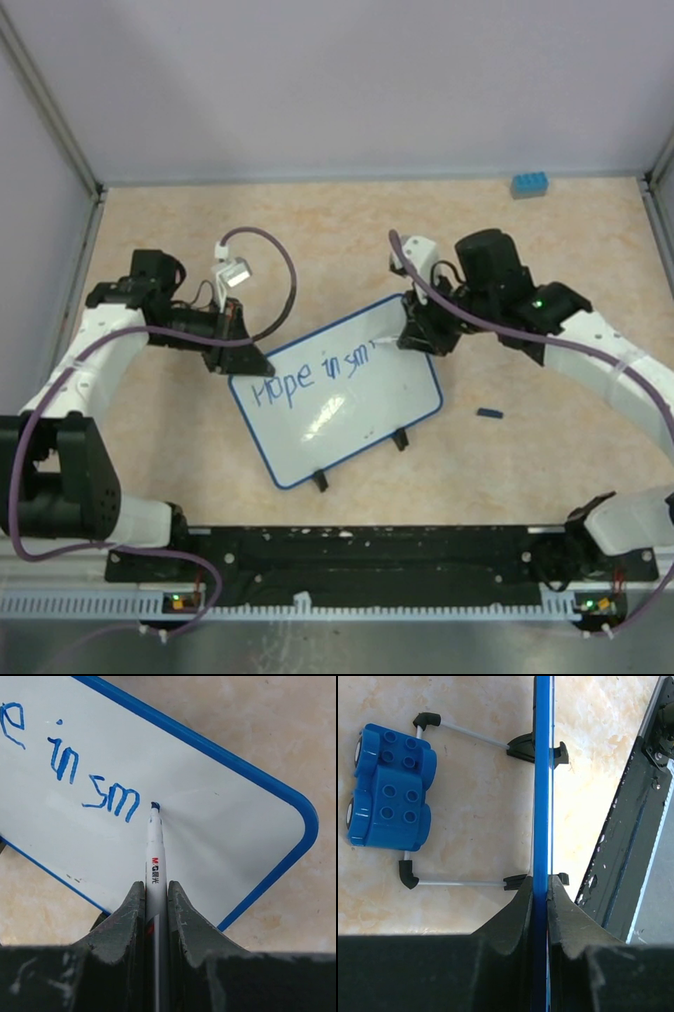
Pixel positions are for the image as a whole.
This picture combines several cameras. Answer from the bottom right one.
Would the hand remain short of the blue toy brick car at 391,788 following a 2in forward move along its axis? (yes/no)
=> yes
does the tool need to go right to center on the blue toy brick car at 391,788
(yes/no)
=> no
